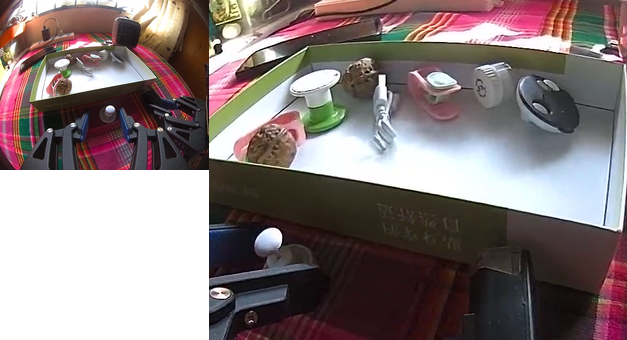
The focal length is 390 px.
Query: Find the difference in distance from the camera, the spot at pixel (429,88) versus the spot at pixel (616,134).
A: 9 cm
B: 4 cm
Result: B: 4 cm
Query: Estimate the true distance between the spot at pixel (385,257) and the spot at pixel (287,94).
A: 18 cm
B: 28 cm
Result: A: 18 cm
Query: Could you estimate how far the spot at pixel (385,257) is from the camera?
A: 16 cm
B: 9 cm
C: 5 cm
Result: A: 16 cm
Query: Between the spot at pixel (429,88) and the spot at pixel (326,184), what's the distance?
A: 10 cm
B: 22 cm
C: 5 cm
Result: A: 10 cm
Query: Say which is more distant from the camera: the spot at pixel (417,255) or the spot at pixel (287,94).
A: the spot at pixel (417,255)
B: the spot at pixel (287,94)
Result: B: the spot at pixel (287,94)
